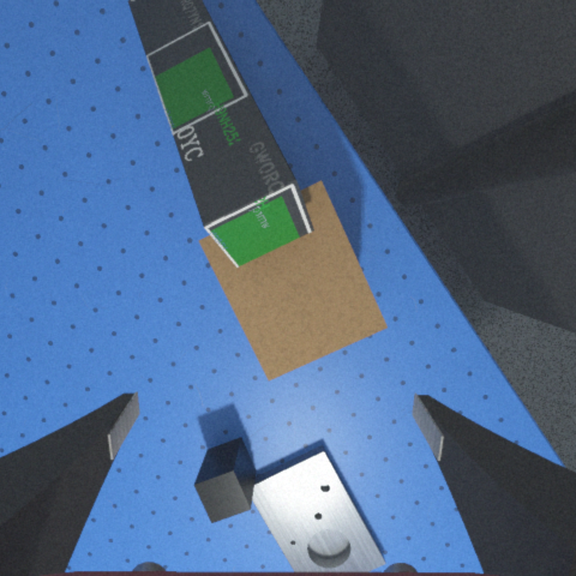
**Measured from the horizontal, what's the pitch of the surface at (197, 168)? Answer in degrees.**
34°

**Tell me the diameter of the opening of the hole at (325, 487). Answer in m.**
0.01 m

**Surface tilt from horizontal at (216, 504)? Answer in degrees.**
0°

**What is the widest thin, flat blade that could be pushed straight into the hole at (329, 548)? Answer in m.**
0.04 m

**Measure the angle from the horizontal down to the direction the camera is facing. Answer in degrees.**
82°

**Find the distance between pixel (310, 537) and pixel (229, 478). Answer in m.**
0.11 m

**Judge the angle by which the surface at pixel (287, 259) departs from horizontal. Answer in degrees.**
0°

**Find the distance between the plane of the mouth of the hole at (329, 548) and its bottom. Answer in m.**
0.01 m

